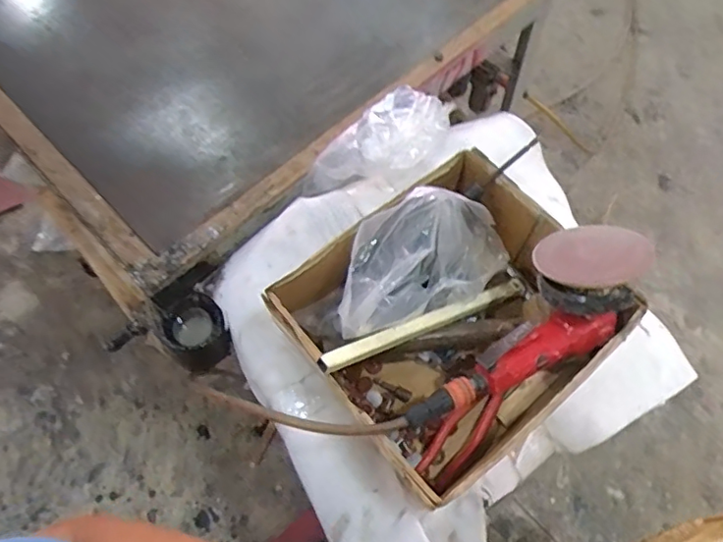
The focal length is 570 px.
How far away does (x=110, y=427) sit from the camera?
56.16 inches

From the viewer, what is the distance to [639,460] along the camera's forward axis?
1291 millimetres

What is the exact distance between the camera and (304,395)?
27.93 inches

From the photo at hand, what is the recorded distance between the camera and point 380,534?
627 mm

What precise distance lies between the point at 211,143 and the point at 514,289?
501 millimetres

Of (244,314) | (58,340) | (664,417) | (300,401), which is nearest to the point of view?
(300,401)

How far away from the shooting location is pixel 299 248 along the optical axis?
2.591 ft

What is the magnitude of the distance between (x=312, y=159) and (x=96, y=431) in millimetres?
994

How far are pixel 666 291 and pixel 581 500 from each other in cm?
60.9

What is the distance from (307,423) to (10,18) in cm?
91.6

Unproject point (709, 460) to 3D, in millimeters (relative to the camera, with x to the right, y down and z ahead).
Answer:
(829, 453, 1317)

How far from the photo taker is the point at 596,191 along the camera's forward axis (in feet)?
5.446

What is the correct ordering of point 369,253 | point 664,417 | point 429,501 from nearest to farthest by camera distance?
point 429,501
point 369,253
point 664,417

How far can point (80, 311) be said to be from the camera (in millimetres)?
1583

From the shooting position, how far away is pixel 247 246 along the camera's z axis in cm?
82.5

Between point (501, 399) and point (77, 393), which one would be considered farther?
point (77, 393)

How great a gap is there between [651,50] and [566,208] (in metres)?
1.327

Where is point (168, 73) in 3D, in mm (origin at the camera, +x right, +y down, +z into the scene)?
(-305, -314, 921)

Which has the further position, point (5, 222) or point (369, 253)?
point (5, 222)

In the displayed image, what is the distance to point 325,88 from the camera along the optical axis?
3.018 feet

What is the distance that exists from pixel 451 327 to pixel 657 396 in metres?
0.310

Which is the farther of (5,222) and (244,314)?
(5,222)

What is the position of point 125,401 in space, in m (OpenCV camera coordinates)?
(-0.585, 0.323, 1.449)
